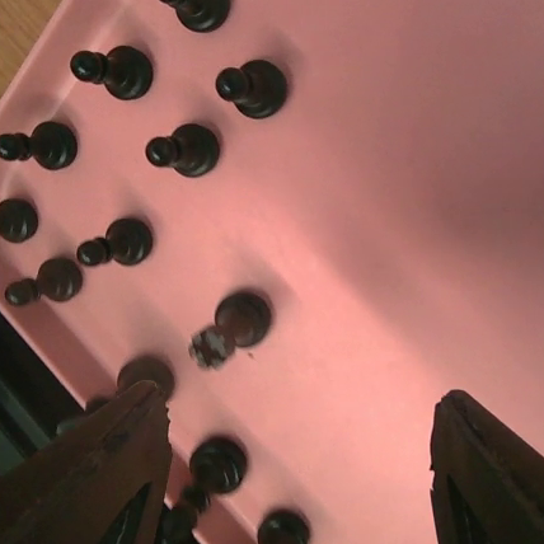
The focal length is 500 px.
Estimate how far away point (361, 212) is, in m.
0.14
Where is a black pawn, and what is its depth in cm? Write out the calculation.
Position in the image: (122, 70)
Edges: (81, 51), (150, 85)
Span in the image = √((150 - 81)² + (85 - 51)²) = 77 px
Physical span ≈ 2.2 cm
Depth = focal length × physical span / span in the image = 500 × 2.2 / 77 = 14.3 cm
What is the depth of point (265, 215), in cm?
14.7
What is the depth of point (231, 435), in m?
0.17
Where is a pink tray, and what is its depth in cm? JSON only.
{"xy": [464, 210], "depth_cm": 13.0}
